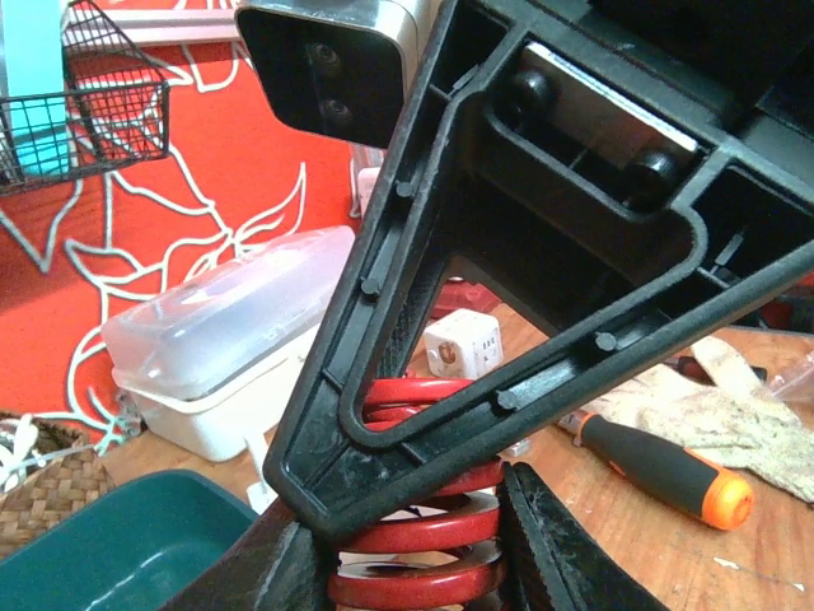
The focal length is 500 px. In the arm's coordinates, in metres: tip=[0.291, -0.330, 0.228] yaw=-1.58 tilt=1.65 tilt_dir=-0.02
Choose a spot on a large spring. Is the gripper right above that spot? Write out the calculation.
Large spring: at (453, 522)
Spot straight below the gripper: (419, 486)
Gap right in the image ~ 0.006 m
Gap up in the image ~ -0.019 m
Image right, in the arm's axes = (cos(yaw), sin(yaw)) = (cos(-1.58), sin(-1.58)) = (-0.009, -1.000)
Image up, in the arm's axes = (-sin(yaw), cos(yaw)) = (1.000, -0.009)
Move = gap right * image right + gap up * image up = 0.006 * (-0.009, -1.000) + (-0.019) * (1.000, -0.009) = (-0.019, -0.006) m
Target = tip + move = (0.291, -0.330) + (-0.019, -0.006) = (0.272, -0.336) m
Length of the move = sqrt((-0.019)**2 + (-0.006)**2) = 0.01992 m
Lined up (within 0.02 m)? 0.01992 < 0.02, so yes
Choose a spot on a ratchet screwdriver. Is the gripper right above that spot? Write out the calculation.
Ratchet screwdriver: at (684, 480)
Spot straight below the gripper: (419, 486)
Gap right in the image ~ 0.133 m
Gap up in the image ~ 0.171 m
Image right, in the arm's axes = (cos(yaw), sin(yaw)) = (cos(-1.58), sin(-1.58)) = (-0.009, -1.000)
Image up, in the arm's axes = (-sin(yaw), cos(yaw)) = (1.000, -0.009)
Move = gap right * image right + gap up * image up = 0.133 * (-0.009, -1.000) + 0.171 * (1.000, -0.009) = (0.170, -0.135) m
Target = tip + move = (0.291, -0.330) + (0.170, -0.135) = (0.461, -0.465) m
Length of the move = sqrt(0.170**2 + (-0.135)**2) = 0.217 m
Lined up (within 0.02 m)? 0.217 >= 0.02, so no
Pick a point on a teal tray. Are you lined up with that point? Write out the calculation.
Teal tray: at (134, 547)
Spot straight below the gripper: (419, 486)
Gap right in the image ~ -0.242 m
Gap up in the image ~ 0.185 m (as if seen from straight overhead; perspective puts the point's pixel below the landing spot)
Image right, in the arm's axes = (cos(yaw), sin(yaw)) = (cos(-1.58), sin(-1.58)) = (-0.009, -1.000)
Image up, in the arm's axes = (-sin(yaw), cos(yaw)) = (1.000, -0.009)
Move = gap right * image right + gap up * image up = -0.242 * (-0.009, -1.000) + 0.185 * (1.000, -0.009) = (0.187, 0.240) m
Target = tip + move = (0.291, -0.330) + (0.187, 0.240) = (0.478, -0.090) m
Length of the move = sqrt(0.187**2 + 0.240**2) = 0.304 m
Lined up (within 0.02 m)? 0.304 >= 0.02, so no
